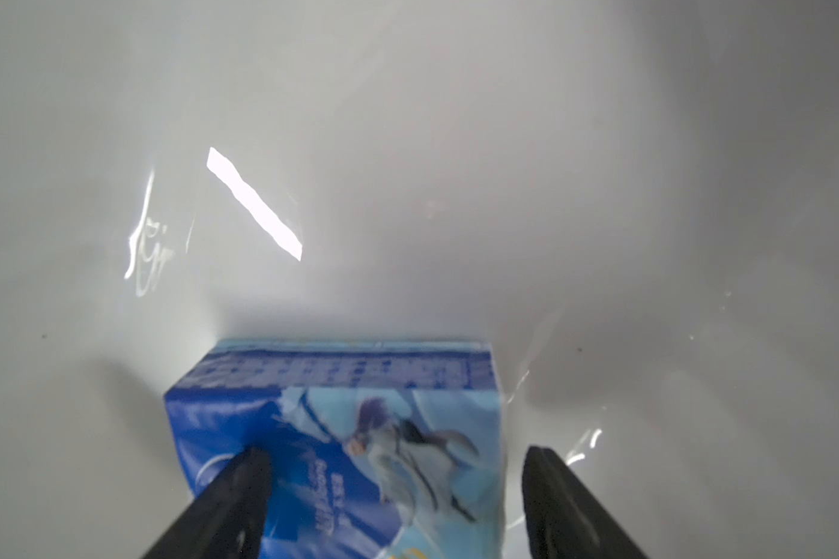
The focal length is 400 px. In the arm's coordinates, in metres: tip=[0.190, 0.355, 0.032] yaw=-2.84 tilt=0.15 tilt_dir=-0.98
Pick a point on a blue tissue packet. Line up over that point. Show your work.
Blue tissue packet: pixel (365, 398)
Going straight down, the gripper lands at: (399, 471)
Error right in the image ≈ -0.007 m
Error up in the image ≈ 0.020 m
Image right, in the arm's axes = (cos(yaw), sin(yaw)) = (cos(-2.84), sin(-2.84)) = (-0.955, -0.297)
Image up, in the arm's axes = (-sin(yaw), cos(yaw)) = (0.297, -0.955)
Move = error right × image right + error up × image up = -0.007 × (-0.955, -0.297) + 0.020 × (0.297, -0.955) = (0.013, -0.017) m
New position = tip + move = (0.190, 0.355) + (0.013, -0.017) = (0.203, 0.338) m
Length of the move = √(0.013² + (-0.017)²) = 0.021 m
Lined up before moving (within 0.02 m)? 0.021 ≥ 0.02, so no
